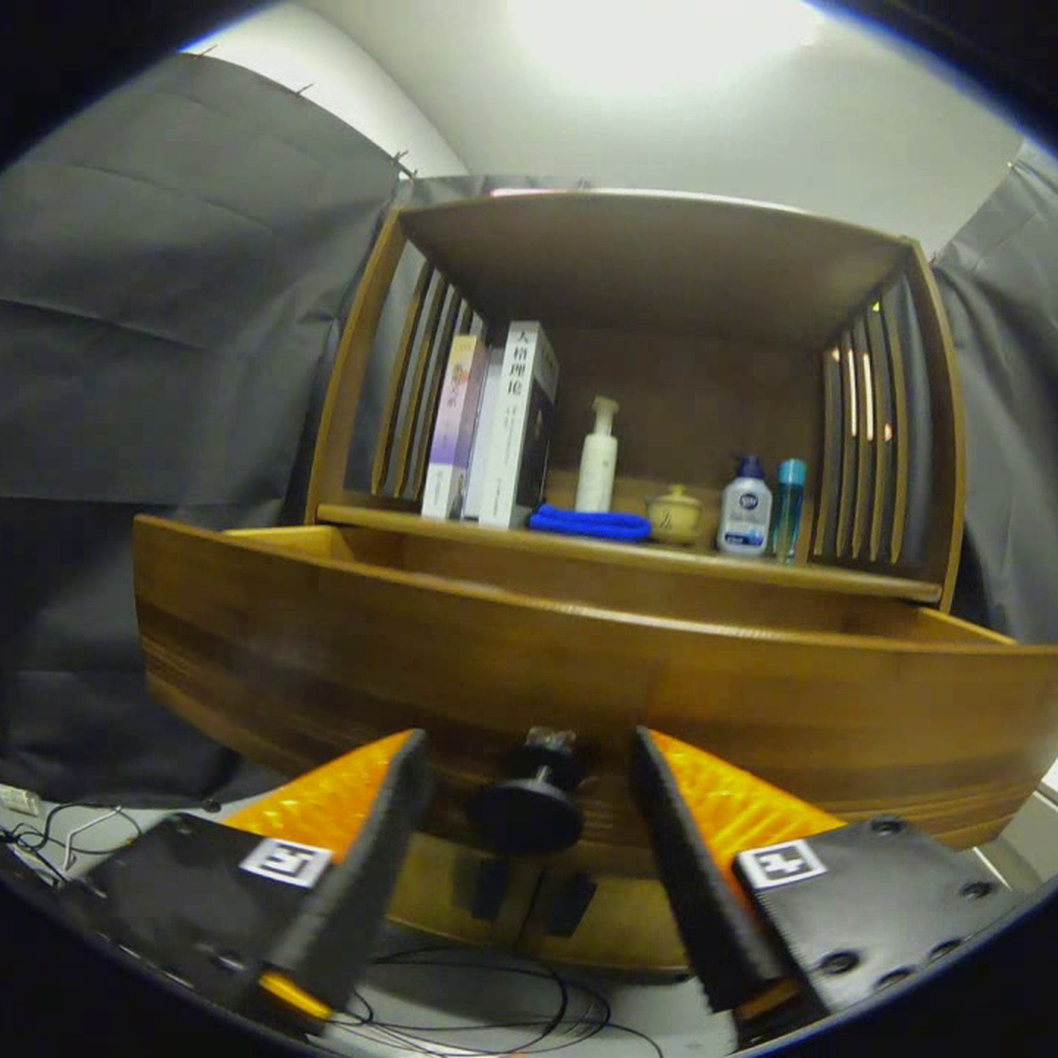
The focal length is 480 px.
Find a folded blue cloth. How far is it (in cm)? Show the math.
Position in the image: (589, 523)
Edges: (528, 517), (649, 530)
Size in pixels = √((649 − 528)² + (530 − 517)²) = 122 px
Physical size ≈ 13.6 cm
Depth = focal length × physical size / size in pixels = 480 × 13.6 / 122 = 53.5 cm
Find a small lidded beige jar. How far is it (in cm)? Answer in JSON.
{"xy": [673, 515], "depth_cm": 57.6}
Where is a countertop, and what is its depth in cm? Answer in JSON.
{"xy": [854, 576], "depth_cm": 32.1}
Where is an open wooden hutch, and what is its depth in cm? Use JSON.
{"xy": [648, 266], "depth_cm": 47.7}
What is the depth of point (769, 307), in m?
0.512
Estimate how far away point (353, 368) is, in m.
0.393
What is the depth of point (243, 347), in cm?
77.8
